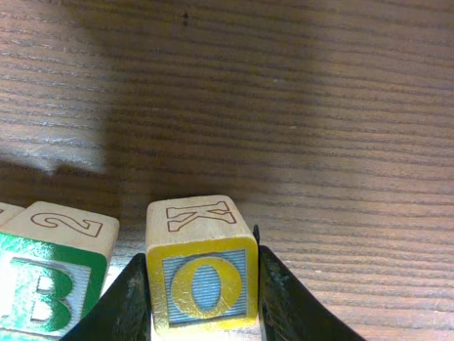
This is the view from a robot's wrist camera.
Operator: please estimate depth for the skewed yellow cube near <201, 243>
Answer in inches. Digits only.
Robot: 3.4
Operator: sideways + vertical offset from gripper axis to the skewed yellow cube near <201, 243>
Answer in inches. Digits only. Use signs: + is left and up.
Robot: (-0.1, 0.6)
